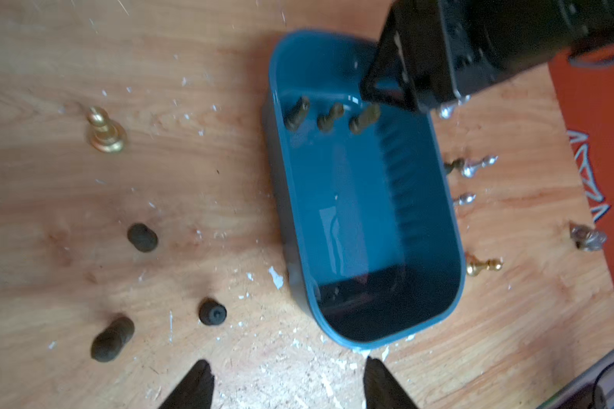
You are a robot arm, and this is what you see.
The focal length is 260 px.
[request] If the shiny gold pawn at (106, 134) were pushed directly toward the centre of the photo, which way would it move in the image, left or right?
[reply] right
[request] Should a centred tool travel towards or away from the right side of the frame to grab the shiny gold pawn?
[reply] away from
